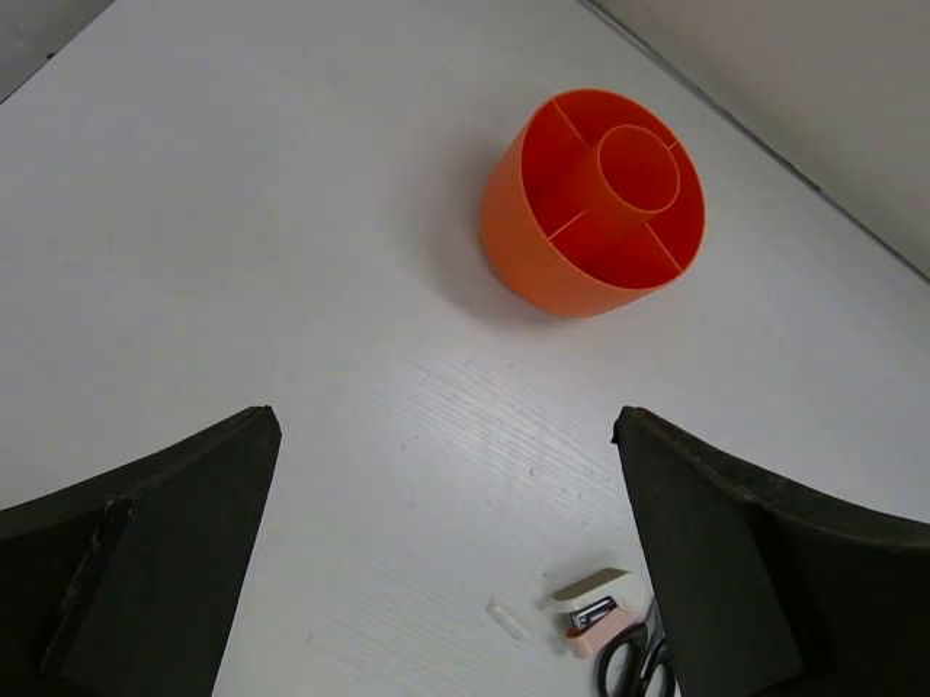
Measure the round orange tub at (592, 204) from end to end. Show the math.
Real size ≈ 15.9 cm
Edge pixels: (527, 300), (662, 123)
Size in the image = √((662 − 527)² + (300 − 123)²) = 223 px
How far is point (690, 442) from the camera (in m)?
0.113
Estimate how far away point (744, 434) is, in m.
0.494
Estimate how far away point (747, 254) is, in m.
0.544
